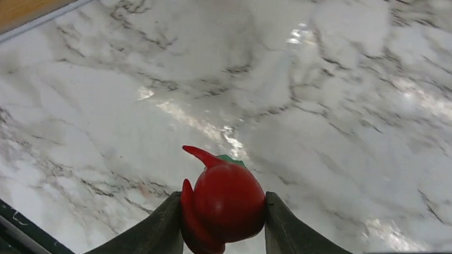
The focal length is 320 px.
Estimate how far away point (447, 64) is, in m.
0.169
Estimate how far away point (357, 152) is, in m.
0.192
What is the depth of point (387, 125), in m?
0.184
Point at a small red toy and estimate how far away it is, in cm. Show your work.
Position in the image: (224, 206)
Endpoints: (181, 202), (264, 204)
Apparent size = sqrt((264 - 181)**2 + (204 - 202)**2) = 83 px
True size ~ 3.4 cm
Depth = focal length * true size / apparent size = 320 * 3.4 / 83 = 13.1 cm
